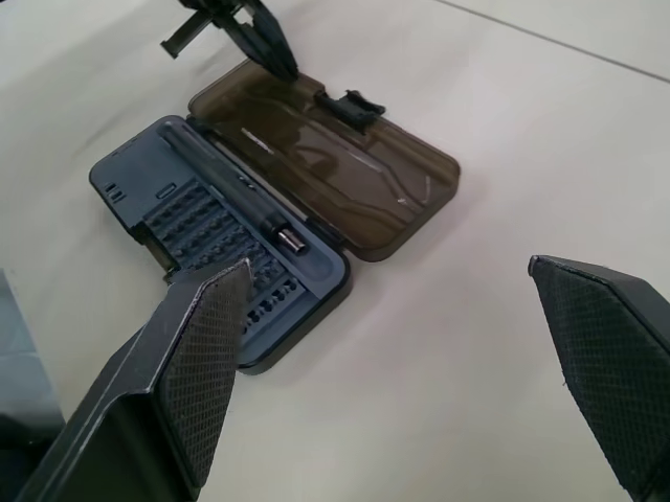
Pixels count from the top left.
The point at column 370, row 178 lies at roughly 10.2 inches from the camera.
The point at column 467, row 15 lies at roughly 13.5 inches from the camera.
The point at column 565, row 273 lies at roughly 3.5 inches from the camera.
The point at column 276, row 227 lies at roughly 9.4 inches from the camera.
